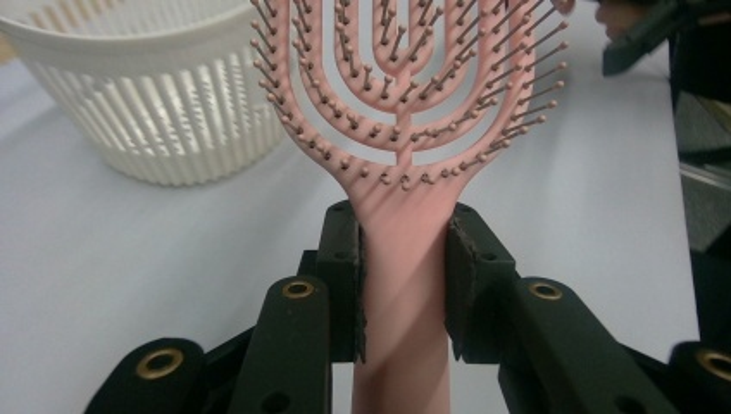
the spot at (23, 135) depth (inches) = 9.9
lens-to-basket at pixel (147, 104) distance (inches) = 6.9
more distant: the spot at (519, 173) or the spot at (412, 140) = spot at (519, 173)
